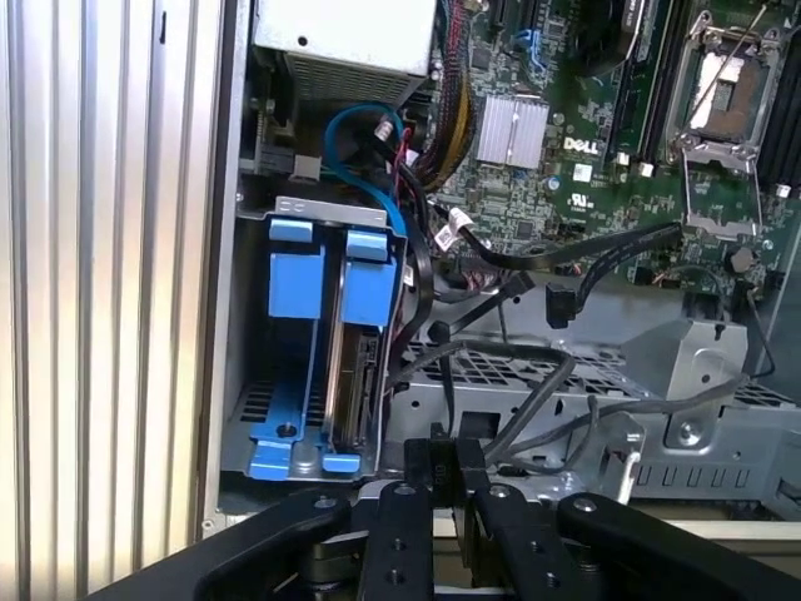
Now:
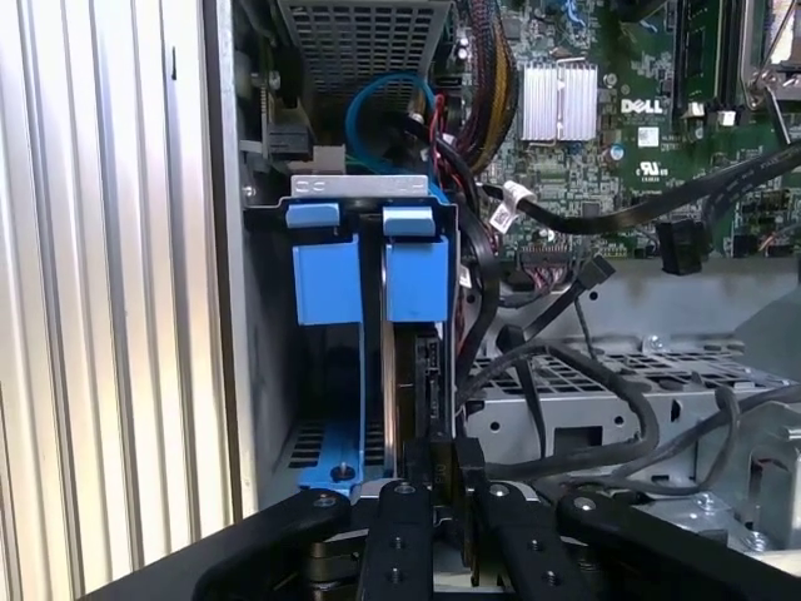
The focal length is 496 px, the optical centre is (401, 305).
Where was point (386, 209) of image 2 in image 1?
[350, 232]
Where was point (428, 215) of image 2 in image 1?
[383, 243]
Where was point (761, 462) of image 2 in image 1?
[612, 453]
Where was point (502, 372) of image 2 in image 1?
[428, 363]
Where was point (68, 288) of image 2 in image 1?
[38, 230]
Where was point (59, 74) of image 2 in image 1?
[46, 20]
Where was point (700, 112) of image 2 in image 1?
[625, 161]
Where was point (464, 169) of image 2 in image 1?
[420, 193]
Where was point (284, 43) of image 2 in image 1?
[282, 71]
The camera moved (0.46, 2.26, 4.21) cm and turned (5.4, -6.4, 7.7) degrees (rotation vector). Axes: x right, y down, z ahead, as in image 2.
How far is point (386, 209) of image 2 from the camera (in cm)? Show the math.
In image 1: (350, 232)
Lens distortion: small
Corrected for the turn = (350, 232) rotated by (-5.4, 6.4, -7.7) degrees = (400, 283)
Parallax in y = 283 − 209 = 74 px
Pixels from centre = 283 − 305 = -22 px
Depth = (focal length × move down − pixels from centre × move ahead) / parallax = (496 × 2.26 − (-22) × 4.21) / 74 = (1120.96 − (-92.62)) / 74 = 1213.58 / 74 = 16.4 cm
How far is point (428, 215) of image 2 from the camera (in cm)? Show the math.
In image 1: (383, 243)
Lens distortion: small
Corrected for the turn = (383, 243) rotated by (-5.4, 6.4, -7.7) degrees = (433, 289)
Parallax in y = 289 − 215 = 74 px
Pixels from centre = 289 − 305 = -16 px
Depth = (focal length × move down − pixels from centre × move ahead) / parallax = (496 × 2.26 − (-16) × 4.21) / 74 = (1120.96 − (-67.36)) / 74 = 1188.32 / 74 = 16.1 cm
